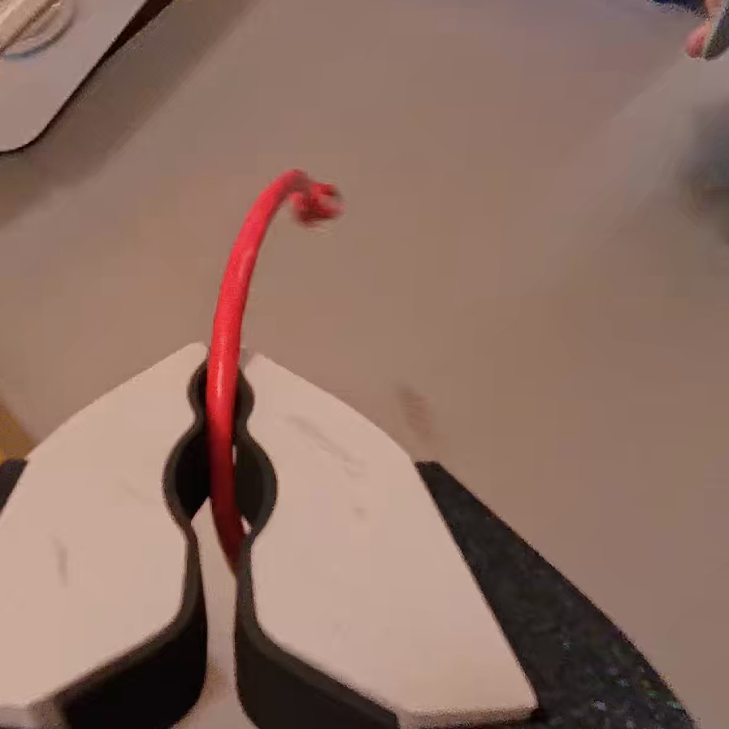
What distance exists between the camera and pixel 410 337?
39.2 centimetres

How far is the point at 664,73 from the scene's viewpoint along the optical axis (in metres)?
0.471

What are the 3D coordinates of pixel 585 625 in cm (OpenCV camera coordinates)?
(2.3, 2.9, 7.6)

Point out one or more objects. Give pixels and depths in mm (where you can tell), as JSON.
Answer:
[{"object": "red plug", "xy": [315, 203]}, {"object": "grey table", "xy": [501, 304], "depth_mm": 402}, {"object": "red ethernet cord", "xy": [227, 304]}]

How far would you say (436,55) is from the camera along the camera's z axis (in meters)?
0.476

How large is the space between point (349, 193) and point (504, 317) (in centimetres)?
12.4

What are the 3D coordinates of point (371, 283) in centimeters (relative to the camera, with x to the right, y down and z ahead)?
(0.0, -4.8, 40.6)

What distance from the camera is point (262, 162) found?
0.440 m

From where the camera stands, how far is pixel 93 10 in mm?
488

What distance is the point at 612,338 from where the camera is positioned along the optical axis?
396mm

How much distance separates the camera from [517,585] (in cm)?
8.0

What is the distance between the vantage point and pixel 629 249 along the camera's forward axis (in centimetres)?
41.9
